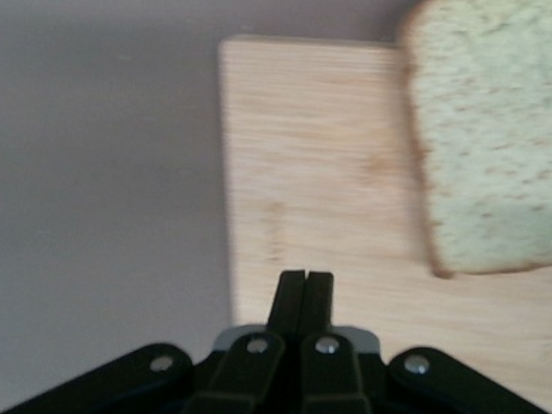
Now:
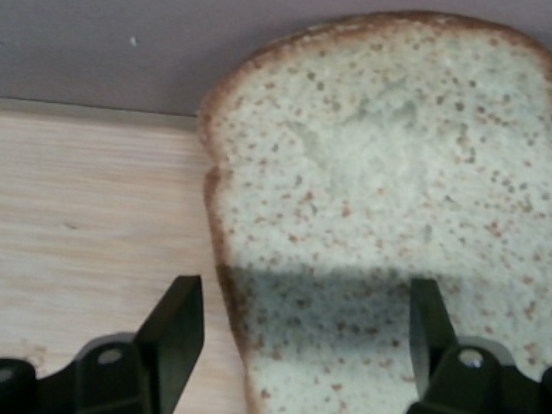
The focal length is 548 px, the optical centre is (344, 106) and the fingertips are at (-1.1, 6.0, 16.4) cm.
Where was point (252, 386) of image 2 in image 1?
[427, 217]
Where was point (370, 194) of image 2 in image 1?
[508, 77]
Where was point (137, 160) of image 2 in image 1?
[350, 68]
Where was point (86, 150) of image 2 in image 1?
[318, 63]
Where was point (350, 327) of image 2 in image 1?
[496, 171]
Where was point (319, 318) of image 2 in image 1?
[475, 165]
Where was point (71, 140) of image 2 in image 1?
[308, 56]
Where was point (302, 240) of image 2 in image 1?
[464, 110]
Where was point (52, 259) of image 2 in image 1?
[292, 139]
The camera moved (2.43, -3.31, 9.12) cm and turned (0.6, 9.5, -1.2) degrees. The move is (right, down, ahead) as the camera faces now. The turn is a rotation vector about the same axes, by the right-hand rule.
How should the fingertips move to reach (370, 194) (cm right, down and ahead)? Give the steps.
Match in image 1: (508, 77)
Lens distortion: small
Corrected for the turn = (508, 77) rotated by (-0.6, -9.5, 1.2) degrees = (413, 86)
Disparity in y = 86 − 194 = -108 px
Pixels from centre = 86 − 106 = -20 px
Depth = (focal length × move down − pixels from centre × move ahead) ÷ disparity = (548 × (-3.31) − (-20) × 9.12) ÷ (-108) = (-1813.88 − (-182.4)) ÷ (-108) = -1631.48 ÷ (-108) = 15.1 cm
Right of the camera = (x − centre x) × depth ÷ focal length = (370 − 344) × 15.1 ÷ 548 = 0.7 cm
Down from the camera = (y − centre y) × depth ÷ focal length = (194 − 106) × 15.1 ÷ 548 = 2.4 cm
From the fingertips = (right, down, depth) − fingertips = (0.7, 2.4, 15.1) − (-1.1, 6.0, 16.4) = (1.8, -3.6, -1.3) cm
Is that point where the fingertips would close? no
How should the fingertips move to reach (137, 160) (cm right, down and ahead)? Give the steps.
Match in image 1: (350, 68)
Lens distortion: small
Corrected for the turn = (350, 68) rotated by (-0.6, -9.5, 1.2) degrees = (259, 73)
Disparity in x = 259 − 137 = 122 px
Pixels from centre = 259 − 344 = -85 px
Depth = (focal length × move right − pixels from centre × move ahead) ÷ disparity = (548 × 2.43 − (-85) × 9.12) ÷ 122 = (1331.64 − (-775.2)) ÷ 122 = 2106.84 ÷ 122 = 17.3 cm
Right of the camera = (x − centre x) × depth ÷ focal length = (137 − 344) × 17.3 ÷ 548 = -6.5 cm
Down from the camera = (y − centre y) × depth ÷ focal length = (160 − 106) × 17.3 ÷ 548 = 1.7 cm
From the fingertips = (right, down, depth) − fingertips = (-6.5, 1.7, 17.3) − (-1.1, 6.0, 16.4) = (-5.4, -4.3, 0.9) cm
Is that point where the fingertips would close? no
